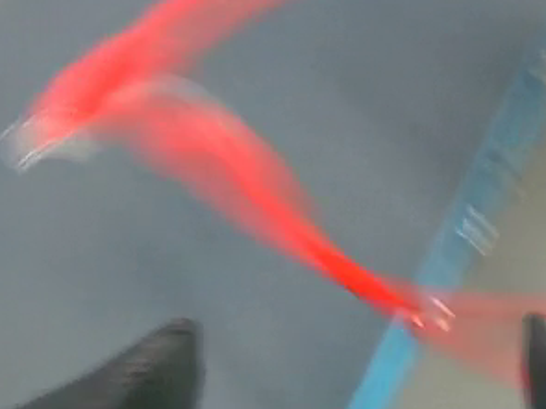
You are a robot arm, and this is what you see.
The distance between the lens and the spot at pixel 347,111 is 34.5cm.
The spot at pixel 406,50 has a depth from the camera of 35.0cm.
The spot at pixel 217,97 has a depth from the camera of 36.5cm.
